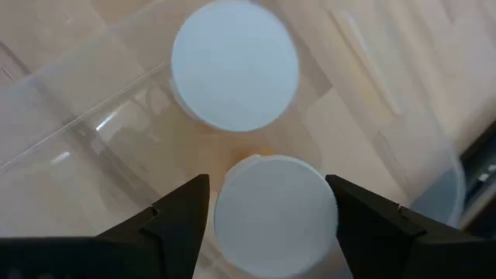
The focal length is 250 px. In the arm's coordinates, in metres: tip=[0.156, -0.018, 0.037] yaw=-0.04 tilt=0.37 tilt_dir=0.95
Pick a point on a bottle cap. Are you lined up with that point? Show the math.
Bottle cap: at (275, 213)
Where the gripper would land: (270, 183)
Gap right in the picture ≈ -0.006 m
Gap up in the picture ≈ -0.005 m
Picture right, in the arm's axes = (cos(yaw), sin(yaw)) = (cos(-0.04), sin(-0.04)) = (0.999, -0.040)
Picture up, in the arm's axes = (-sin(yaw), cos(yaw)) = (0.040, 0.999)
Move = gap right · picture right + gap up · picture up = -0.006 · (0.999, -0.040) + (-0.005) · (0.040, 0.999) = (-0.006, -0.005) m
New position = tip + move = (0.156, -0.018) + (-0.006, -0.005) = (0.150, -0.023) m
Distance to move = √((-0.006)² + (-0.005)²) = 0.008 m
Lined up (within 0.02 m)? 0.008 < 0.02, so yes
